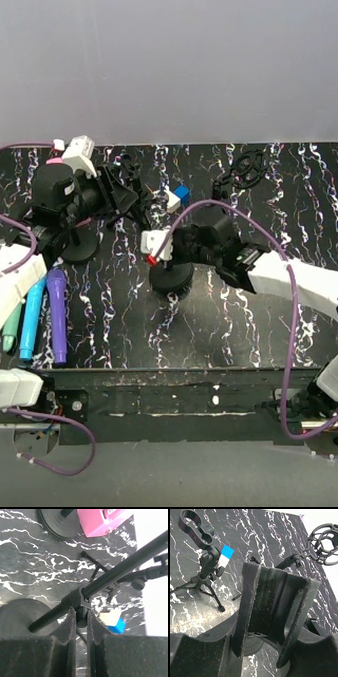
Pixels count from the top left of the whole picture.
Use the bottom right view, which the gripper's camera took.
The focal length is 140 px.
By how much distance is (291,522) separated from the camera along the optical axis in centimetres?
70.3

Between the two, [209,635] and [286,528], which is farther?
[286,528]

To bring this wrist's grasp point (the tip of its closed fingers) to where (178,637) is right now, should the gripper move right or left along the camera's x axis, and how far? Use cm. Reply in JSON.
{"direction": "left", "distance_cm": 2.7}

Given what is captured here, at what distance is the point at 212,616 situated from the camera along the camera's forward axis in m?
0.38

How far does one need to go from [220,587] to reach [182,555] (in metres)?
0.13

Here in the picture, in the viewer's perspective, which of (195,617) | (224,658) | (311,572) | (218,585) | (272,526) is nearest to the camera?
(224,658)

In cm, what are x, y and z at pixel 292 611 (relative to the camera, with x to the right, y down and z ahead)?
(2.2, 1.0, 7.6)

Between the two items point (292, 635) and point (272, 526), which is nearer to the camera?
point (292, 635)

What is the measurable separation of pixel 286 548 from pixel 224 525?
28.6cm

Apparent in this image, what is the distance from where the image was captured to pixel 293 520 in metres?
0.72

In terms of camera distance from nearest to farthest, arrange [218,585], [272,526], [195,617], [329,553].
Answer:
[329,553] → [195,617] → [218,585] → [272,526]

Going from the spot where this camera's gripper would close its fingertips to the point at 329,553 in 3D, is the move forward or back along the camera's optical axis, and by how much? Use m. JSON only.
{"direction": "forward", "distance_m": 0.143}

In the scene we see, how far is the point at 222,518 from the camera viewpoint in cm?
49.4

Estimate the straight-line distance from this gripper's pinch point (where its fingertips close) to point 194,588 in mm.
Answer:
259

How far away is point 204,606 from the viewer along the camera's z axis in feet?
1.24

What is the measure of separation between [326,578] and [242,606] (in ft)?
2.50

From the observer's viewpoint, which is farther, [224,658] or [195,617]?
[195,617]

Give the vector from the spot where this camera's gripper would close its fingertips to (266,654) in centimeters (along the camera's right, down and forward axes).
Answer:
(3.1, 17.1, 27.3)

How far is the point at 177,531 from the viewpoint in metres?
0.40

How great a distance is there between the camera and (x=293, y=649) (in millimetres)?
67

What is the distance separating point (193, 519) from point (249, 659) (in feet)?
1.19

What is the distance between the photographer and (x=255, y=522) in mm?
569

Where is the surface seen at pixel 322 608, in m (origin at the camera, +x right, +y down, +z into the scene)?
(0.324, 0.073, 0.624)

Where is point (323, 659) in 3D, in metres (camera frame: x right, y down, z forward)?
(0.022, 0.020, 0.041)

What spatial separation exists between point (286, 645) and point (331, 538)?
1.100ft

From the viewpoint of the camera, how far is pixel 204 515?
0.46 metres

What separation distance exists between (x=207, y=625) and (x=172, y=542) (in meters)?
0.25
